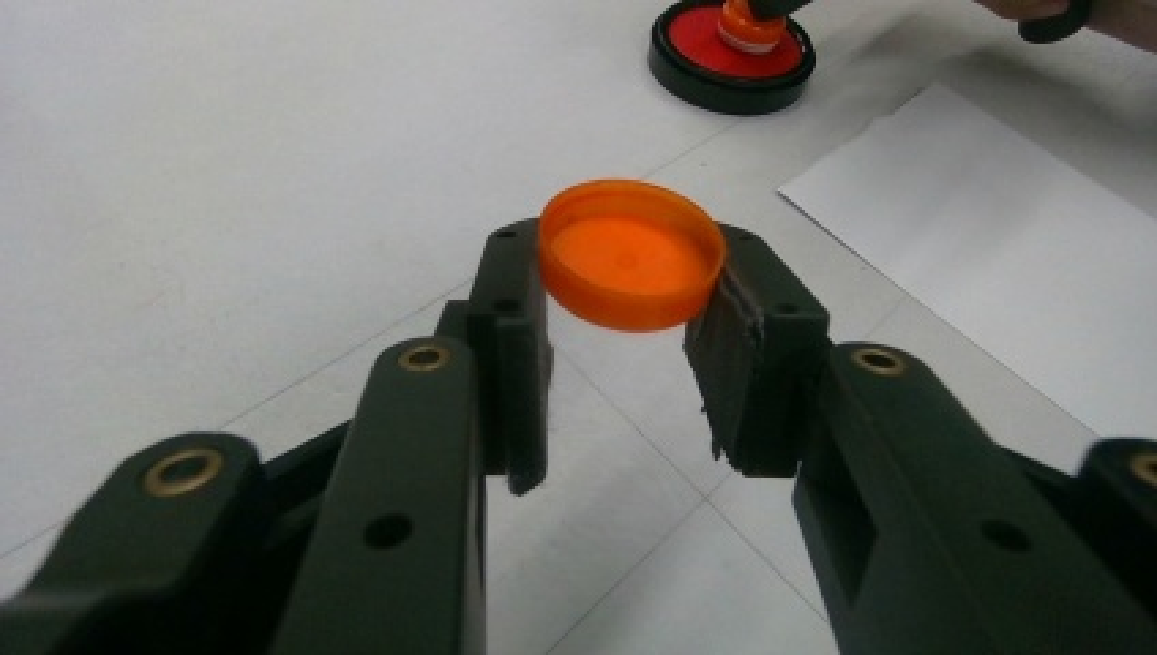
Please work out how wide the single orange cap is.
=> My estimate is 3.1 centimetres.
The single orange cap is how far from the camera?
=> The single orange cap sits about 10.2 centimetres away.
